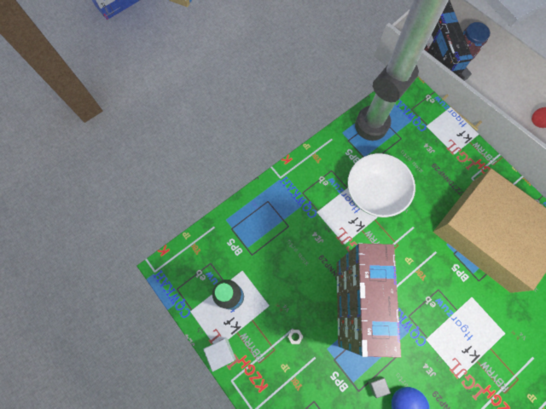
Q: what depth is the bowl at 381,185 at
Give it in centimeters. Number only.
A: 87.1
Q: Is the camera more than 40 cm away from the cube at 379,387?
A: yep
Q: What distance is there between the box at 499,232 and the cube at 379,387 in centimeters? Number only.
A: 38.3
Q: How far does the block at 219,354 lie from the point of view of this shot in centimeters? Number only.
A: 73.1
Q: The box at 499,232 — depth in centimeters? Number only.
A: 76.8
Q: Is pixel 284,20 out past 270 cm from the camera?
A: nope
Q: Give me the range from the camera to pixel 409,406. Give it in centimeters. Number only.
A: 68.9
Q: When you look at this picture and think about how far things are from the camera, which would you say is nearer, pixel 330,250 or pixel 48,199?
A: pixel 330,250
